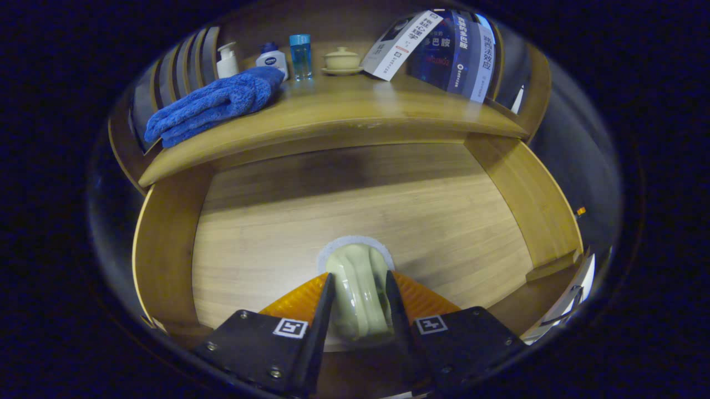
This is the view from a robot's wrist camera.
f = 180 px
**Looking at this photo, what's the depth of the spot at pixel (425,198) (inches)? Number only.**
9.4

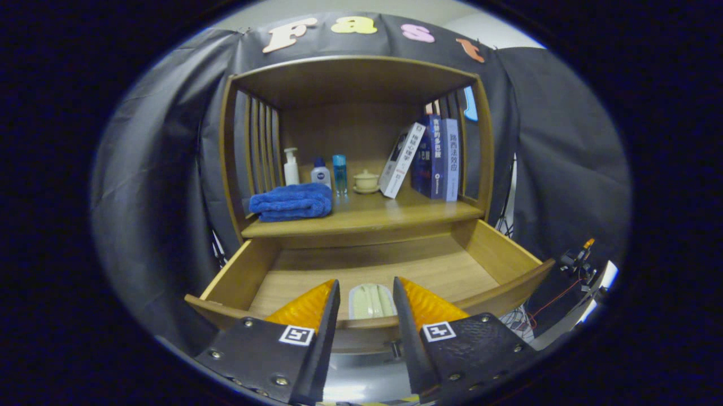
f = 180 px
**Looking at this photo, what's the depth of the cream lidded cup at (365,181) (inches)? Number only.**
22.4

